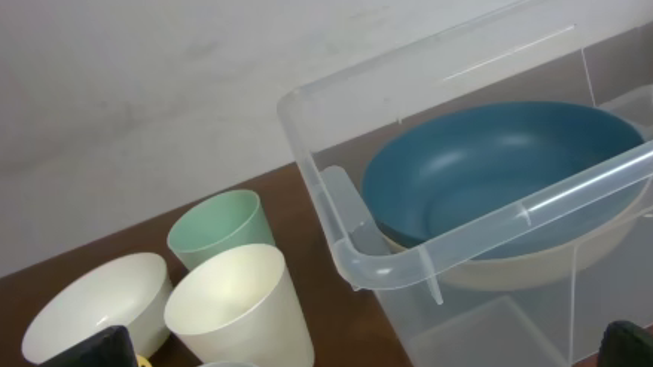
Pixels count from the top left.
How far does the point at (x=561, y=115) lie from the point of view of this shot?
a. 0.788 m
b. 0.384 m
b. 0.384 m

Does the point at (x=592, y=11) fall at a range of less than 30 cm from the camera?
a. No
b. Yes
a. No

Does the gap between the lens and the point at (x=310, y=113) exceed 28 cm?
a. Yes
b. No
a. Yes

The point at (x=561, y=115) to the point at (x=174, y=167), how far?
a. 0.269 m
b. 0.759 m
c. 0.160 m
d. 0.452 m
d. 0.452 m

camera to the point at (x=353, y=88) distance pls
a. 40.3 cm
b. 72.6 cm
a. 40.3 cm

